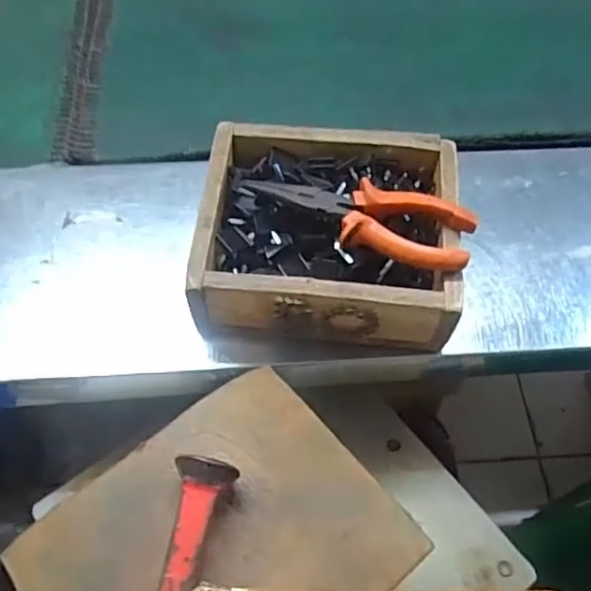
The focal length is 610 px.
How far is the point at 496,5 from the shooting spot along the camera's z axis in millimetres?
678

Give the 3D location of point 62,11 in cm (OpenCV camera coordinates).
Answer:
(-26.2, -31.8, 68.4)

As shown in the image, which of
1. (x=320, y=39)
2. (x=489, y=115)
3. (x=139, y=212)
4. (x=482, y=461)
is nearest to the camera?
(x=139, y=212)

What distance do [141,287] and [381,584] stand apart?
266 mm

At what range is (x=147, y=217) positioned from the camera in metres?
0.49

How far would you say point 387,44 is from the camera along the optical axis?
0.64 metres

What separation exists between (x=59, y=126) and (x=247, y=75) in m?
0.19

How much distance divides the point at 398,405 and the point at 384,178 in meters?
0.86

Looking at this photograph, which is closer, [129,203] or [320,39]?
[129,203]

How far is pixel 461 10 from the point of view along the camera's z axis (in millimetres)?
674

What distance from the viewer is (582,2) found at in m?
0.68

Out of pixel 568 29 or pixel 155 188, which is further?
pixel 568 29

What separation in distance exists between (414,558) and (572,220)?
307 mm

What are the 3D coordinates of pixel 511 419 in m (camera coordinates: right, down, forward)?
(0.441, 0.253, 1.249)

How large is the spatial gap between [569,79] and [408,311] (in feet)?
1.23

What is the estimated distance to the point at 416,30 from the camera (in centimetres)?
65.5

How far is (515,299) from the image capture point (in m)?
0.46

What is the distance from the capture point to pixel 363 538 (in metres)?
0.34

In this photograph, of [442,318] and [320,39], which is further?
[320,39]

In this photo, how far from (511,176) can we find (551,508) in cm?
65.9

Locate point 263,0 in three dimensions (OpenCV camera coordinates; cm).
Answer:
(-3.6, -33.1, 68.4)

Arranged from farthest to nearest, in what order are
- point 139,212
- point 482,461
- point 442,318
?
point 482,461 > point 139,212 > point 442,318

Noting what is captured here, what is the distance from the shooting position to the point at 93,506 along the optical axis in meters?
0.34
